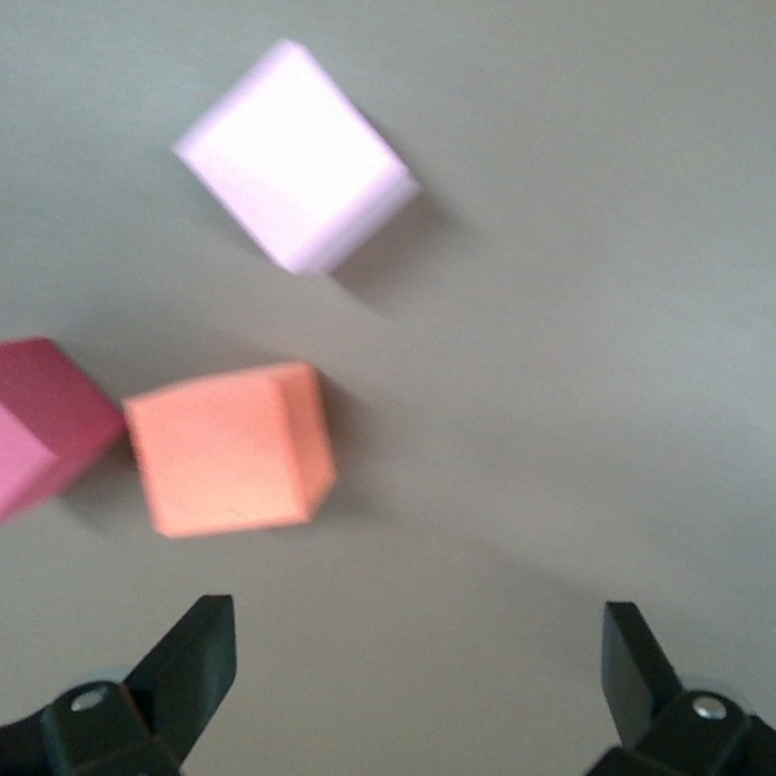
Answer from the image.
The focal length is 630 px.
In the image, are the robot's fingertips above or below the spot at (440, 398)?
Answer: Below
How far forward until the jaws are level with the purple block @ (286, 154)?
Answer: Approximately 0.081 meters
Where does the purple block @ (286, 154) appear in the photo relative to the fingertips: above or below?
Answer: Above
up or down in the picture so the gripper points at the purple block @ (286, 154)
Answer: Up
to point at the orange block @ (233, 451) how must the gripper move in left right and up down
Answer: Left 0.082 meters / up 0.031 meters
